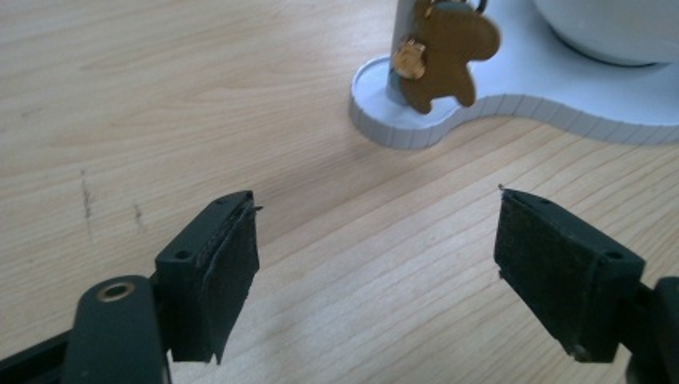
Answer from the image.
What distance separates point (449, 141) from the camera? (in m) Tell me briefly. The camera is separated from point (449, 141) by 0.188 meters.
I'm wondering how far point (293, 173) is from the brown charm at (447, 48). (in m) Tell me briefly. The brown charm at (447, 48) and point (293, 173) are 0.090 meters apart.
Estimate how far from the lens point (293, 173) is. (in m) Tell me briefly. Point (293, 173) has a depth from the camera of 0.175 meters.
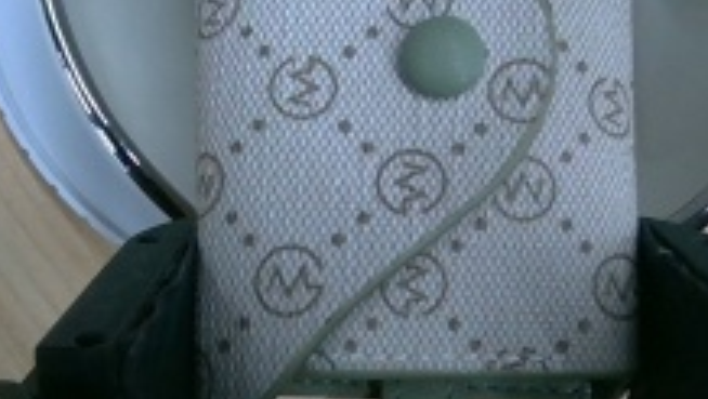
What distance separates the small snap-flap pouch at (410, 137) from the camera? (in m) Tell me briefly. The camera is separated from the small snap-flap pouch at (410, 137) by 0.085 meters.
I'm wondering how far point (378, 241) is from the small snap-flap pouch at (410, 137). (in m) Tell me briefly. The small snap-flap pouch at (410, 137) and point (378, 241) are 0.013 meters apart.
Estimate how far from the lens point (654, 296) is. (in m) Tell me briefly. Point (654, 296) has a depth from the camera of 0.086 meters.
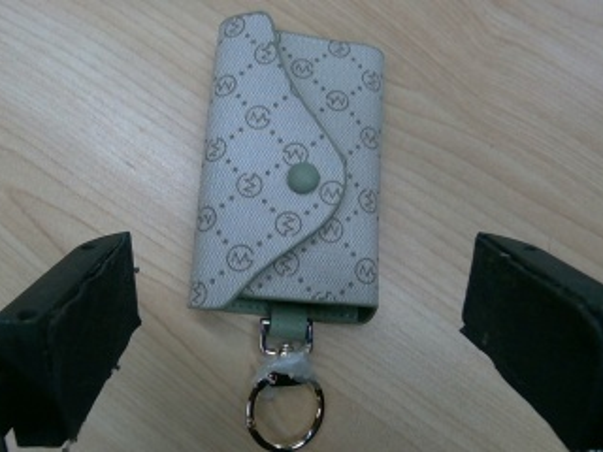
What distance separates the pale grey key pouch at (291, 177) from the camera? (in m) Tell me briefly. The camera is separated from the pale grey key pouch at (291, 177) by 0.132 meters.
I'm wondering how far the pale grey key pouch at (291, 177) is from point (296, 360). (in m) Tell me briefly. Point (296, 360) and the pale grey key pouch at (291, 177) are 0.060 meters apart.
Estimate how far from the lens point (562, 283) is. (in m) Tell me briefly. Point (562, 283) has a depth from the camera of 0.072 meters.
